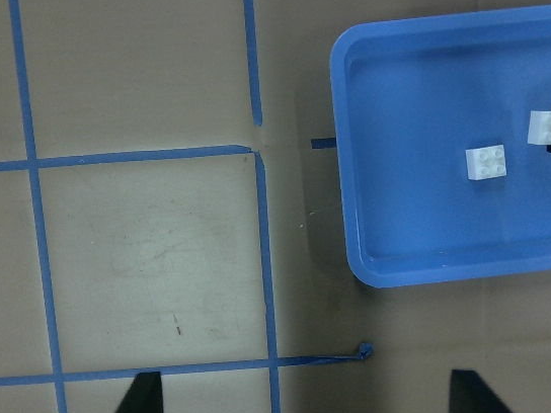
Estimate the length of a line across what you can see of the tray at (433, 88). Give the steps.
True size ≈ 26.5 cm
Edge pixels: (459, 14), (483, 275)
Size in pixels = √((483 - 459)² + (275 - 14)²) = 262 px
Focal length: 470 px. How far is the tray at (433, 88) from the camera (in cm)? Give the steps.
Depth = focal length × true size / size in pixels = 470 × 26.5 / 262 = 47.5 cm
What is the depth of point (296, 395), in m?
0.530
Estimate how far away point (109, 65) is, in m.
0.489
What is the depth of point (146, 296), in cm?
51.6
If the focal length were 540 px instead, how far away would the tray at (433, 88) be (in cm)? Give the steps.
Depth = focal length × true size / size in pixels = 540 × 26.5 / 262 = 54.6 cm
